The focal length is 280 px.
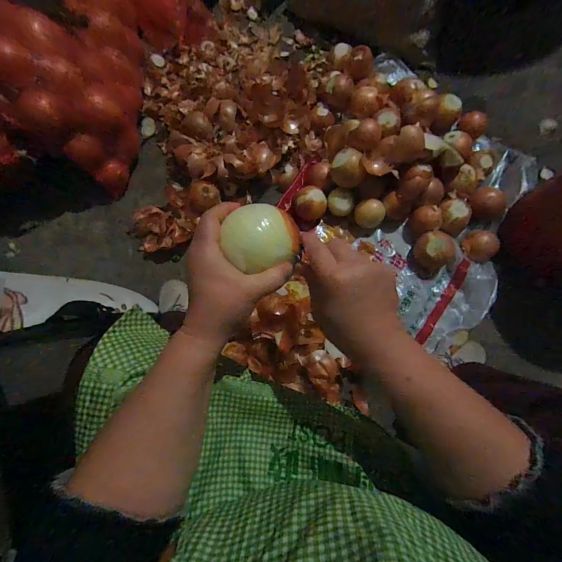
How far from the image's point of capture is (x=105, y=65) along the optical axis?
0.78 metres

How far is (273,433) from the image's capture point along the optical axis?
35.3 cm

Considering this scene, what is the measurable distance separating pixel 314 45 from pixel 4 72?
91.7 cm

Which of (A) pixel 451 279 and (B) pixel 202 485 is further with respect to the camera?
(A) pixel 451 279

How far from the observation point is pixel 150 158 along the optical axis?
956 millimetres

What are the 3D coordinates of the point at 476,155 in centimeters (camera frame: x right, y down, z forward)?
(60.0, -38.6, 87.2)

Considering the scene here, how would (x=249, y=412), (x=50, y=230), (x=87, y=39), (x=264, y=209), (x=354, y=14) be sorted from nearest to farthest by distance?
(x=264, y=209), (x=249, y=412), (x=87, y=39), (x=50, y=230), (x=354, y=14)

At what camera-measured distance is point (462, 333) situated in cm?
76.0

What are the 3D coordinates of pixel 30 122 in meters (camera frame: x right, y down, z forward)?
(-0.613, -0.388, 0.694)

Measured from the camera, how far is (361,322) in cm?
25.7

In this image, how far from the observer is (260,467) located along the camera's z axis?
1.096ft

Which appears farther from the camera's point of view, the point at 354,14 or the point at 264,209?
the point at 354,14

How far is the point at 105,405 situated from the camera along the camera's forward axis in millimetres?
288

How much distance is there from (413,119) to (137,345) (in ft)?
2.78

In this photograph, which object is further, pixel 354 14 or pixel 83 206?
pixel 354 14

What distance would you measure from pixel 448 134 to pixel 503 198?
0.817ft

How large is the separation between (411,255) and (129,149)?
0.91 m

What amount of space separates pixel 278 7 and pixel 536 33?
94.5 cm

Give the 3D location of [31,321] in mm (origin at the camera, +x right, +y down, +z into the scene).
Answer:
(-227, 37, 257)

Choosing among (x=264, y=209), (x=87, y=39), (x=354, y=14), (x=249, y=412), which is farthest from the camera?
(x=354, y=14)

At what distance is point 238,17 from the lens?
105.0cm

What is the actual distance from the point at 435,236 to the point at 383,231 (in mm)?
144

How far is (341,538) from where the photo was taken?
173mm
